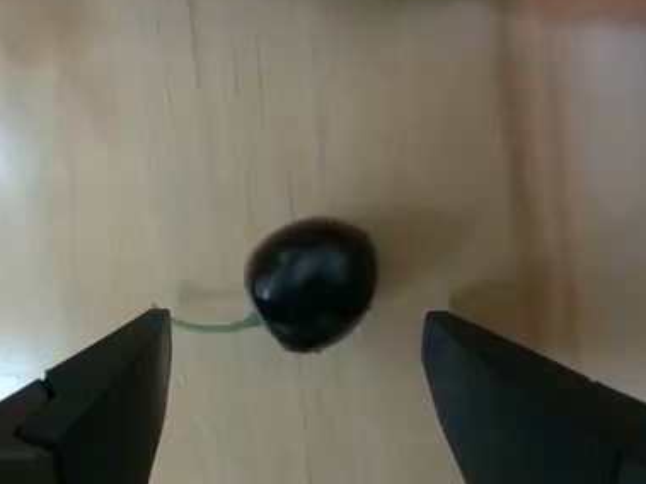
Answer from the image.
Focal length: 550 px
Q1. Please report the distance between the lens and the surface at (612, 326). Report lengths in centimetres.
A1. Somewhere near 12.7 centimetres.

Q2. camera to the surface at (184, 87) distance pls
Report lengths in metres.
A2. Around 0.130 metres.

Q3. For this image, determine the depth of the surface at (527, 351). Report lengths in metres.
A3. I'd estimate 0.090 metres.

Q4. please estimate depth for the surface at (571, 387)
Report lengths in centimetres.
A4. The depth is 7.7 centimetres.

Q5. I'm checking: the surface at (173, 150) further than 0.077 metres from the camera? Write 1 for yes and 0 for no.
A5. 1

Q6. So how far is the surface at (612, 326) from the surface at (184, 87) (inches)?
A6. About 4.3 inches apart.

